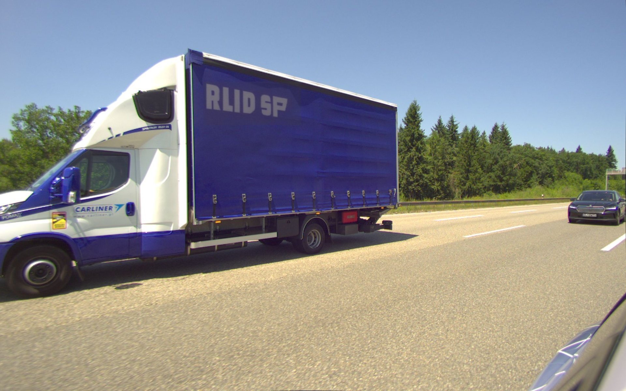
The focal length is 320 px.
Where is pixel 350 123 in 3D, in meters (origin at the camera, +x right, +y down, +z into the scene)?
(1.09, -1.69, 8.38)

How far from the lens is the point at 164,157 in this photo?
5817 millimetres

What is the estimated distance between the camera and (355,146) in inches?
333

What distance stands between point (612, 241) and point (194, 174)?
12028 millimetres

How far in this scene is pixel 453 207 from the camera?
28.8m

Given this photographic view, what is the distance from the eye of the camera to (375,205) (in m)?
8.98

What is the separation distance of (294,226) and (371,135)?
344 centimetres

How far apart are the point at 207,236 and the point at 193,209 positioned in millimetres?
536

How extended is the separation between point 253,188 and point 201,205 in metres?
1.05

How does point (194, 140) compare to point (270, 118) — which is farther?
point (270, 118)

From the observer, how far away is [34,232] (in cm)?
463

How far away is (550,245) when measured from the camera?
8961mm

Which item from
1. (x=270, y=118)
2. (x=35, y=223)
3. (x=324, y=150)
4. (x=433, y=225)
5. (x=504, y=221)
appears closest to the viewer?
(x=35, y=223)

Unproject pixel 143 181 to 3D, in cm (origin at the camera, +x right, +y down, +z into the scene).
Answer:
(-282, -17, 553)

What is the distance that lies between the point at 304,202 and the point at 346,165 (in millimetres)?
1622

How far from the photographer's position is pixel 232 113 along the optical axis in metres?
6.15

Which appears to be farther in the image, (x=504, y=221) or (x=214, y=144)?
(x=504, y=221)

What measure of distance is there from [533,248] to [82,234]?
10.1 metres

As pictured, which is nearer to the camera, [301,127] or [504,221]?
[301,127]

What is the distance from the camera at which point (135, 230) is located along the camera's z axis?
5.37 meters

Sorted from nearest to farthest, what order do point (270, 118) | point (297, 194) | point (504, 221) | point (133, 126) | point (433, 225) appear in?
point (133, 126) → point (270, 118) → point (297, 194) → point (433, 225) → point (504, 221)

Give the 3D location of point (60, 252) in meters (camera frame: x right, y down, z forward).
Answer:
(-3.61, 0.85, 4.71)

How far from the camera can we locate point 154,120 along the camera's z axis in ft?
18.2
